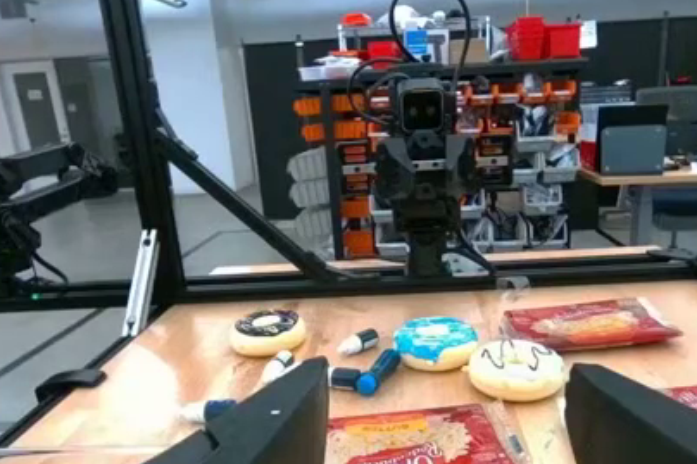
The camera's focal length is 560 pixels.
[request] If the red popcorn packet at (608, 323) got shoved toward the doughnut at (435, 340), would it move to the right from the camera's view?
[reply] No
[request] If someone blew on the red popcorn packet at (608, 323) from the side facing away from the middle of the photo, which way would it drift in the image, left or right?
[reply] Left
